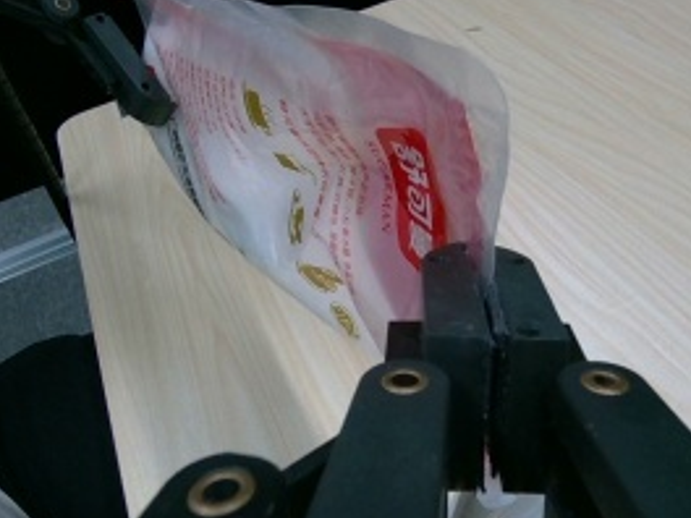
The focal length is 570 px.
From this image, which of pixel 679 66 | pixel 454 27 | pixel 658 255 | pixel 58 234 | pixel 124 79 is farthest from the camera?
pixel 58 234

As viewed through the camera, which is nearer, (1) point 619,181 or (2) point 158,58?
(2) point 158,58

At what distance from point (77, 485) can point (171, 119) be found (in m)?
0.297

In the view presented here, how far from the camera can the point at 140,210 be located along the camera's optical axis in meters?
0.440

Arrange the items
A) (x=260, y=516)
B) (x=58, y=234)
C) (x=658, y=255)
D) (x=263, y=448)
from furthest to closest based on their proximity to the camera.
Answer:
(x=58, y=234) > (x=658, y=255) > (x=263, y=448) > (x=260, y=516)

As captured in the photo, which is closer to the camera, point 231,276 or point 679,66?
point 231,276

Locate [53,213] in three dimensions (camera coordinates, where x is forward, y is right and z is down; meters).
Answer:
(1.465, -0.690, -0.111)

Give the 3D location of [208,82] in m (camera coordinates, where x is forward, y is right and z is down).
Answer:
(0.198, -0.045, -0.059)

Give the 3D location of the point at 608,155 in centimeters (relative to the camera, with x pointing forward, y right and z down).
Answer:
(38.0, 18.6, -7.3)

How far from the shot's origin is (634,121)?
397mm

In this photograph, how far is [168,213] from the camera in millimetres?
432

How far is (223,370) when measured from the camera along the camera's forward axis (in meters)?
0.332

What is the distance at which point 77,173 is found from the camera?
0.488 meters

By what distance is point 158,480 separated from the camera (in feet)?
0.978

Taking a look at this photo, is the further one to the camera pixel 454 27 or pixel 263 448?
pixel 454 27

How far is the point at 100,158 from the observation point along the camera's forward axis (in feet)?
1.629

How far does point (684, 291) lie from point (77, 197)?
43.4 cm

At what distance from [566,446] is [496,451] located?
0.66 inches

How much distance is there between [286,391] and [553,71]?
33.8 cm

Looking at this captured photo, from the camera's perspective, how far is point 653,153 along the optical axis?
0.373m

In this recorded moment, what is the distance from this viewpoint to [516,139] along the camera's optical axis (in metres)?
0.410

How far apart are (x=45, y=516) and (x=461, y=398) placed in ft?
1.367

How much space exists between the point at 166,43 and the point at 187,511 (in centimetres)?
19.3
